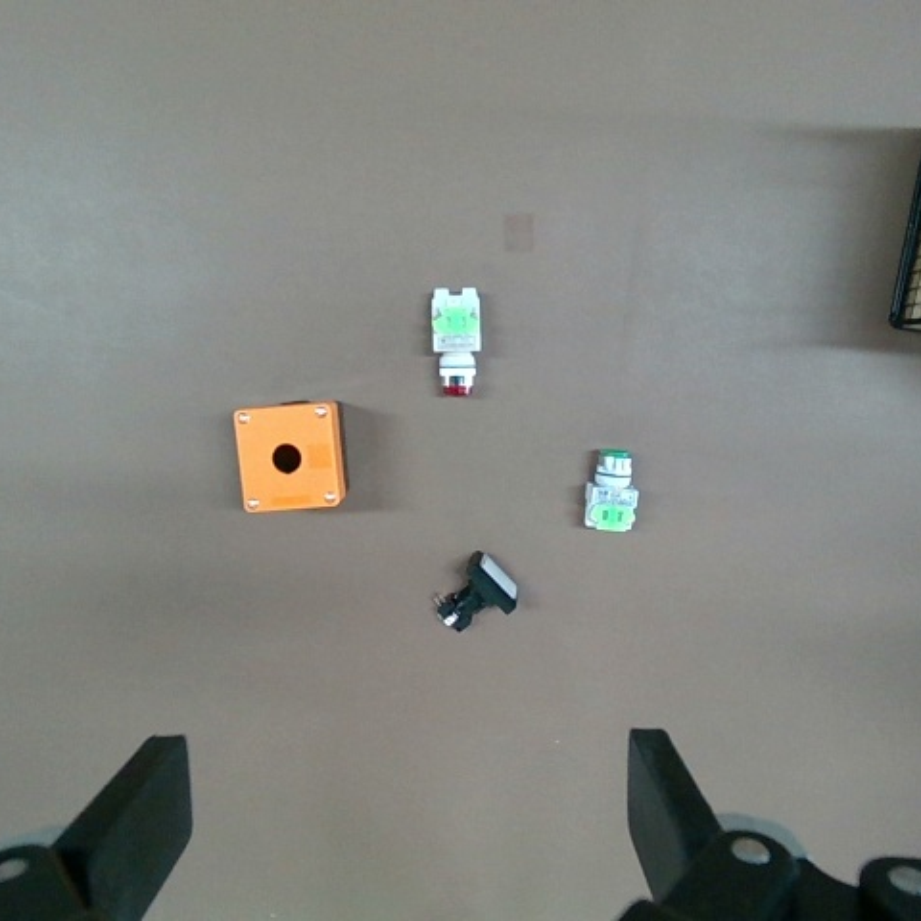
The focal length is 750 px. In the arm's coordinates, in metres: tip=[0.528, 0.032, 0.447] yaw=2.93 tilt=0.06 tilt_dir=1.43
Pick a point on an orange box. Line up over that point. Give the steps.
Orange box: pixel (290, 446)
Going straight down, the gripper lands at: (446, 463)
Error right in the image ≈ -0.114 m
Error up in the image ≈ 0.023 m
Image right, in the arm's axes = (cos(yaw), sin(yaw)) = (cos(2.93), sin(2.93)) = (-0.978, 0.210)
Image up, in the arm's axes = (-sin(yaw), cos(yaw)) = (-0.210, -0.978)
Move = error right × image right + error up × image up = -0.114 × (-0.978, 0.210) + 0.023 × (-0.210, -0.978) = (0.107, -0.046) m
Goal = tip + move = (0.528, 0.032) + (0.107, -0.046) = (0.635, -0.014) m
Distance to move = √(0.107² + (-0.046)²) = 0.116 m
Lined up before the move (within 0.02 m)? 0.116 ≥ 0.02, so no
